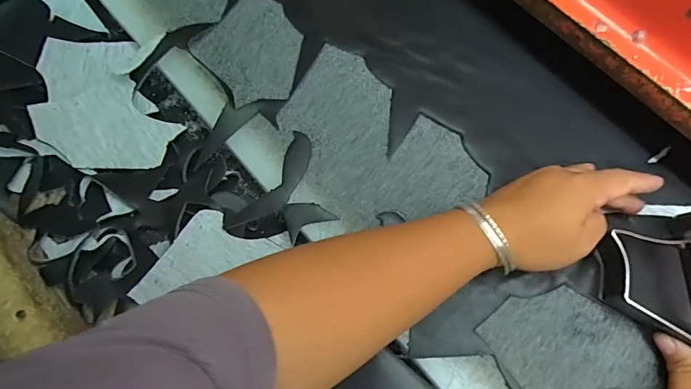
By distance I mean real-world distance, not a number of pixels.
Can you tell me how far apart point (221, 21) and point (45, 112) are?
18.7 centimetres

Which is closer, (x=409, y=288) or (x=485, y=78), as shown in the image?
(x=409, y=288)

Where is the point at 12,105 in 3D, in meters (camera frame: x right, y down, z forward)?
(-0.299, -0.079, 0.379)

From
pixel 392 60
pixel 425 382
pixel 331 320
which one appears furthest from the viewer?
pixel 392 60

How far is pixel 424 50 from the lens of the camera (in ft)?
1.390

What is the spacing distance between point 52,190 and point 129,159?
0.068 meters

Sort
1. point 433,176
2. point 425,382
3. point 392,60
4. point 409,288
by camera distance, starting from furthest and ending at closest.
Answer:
point 392,60
point 433,176
point 425,382
point 409,288

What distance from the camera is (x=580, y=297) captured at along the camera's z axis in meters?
0.346

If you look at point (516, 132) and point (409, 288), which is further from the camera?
point (516, 132)

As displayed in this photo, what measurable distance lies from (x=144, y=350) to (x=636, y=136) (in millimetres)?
426

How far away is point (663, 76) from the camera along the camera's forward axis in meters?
0.329

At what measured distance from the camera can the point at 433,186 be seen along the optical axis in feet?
1.239

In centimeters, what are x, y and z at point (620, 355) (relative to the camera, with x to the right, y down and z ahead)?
(21.5, 12.6, 33.1)

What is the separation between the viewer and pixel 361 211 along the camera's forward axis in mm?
370

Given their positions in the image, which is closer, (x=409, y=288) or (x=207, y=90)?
(x=409, y=288)

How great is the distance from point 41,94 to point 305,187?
288 millimetres

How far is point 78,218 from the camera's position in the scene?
0.364 metres

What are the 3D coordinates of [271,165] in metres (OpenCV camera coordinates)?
(-0.067, -0.026, 0.384)

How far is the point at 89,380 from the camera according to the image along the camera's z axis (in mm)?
154

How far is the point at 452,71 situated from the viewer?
414mm

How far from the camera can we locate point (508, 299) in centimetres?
34.7

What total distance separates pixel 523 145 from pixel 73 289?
40.9 centimetres
